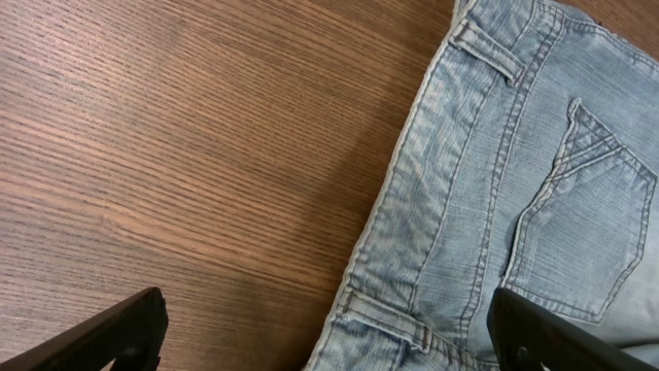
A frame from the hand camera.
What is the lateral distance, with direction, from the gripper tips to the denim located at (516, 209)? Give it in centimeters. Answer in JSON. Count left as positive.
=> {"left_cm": -11.7}
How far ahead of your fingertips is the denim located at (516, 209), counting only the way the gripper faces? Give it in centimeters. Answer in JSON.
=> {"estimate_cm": 11.1}
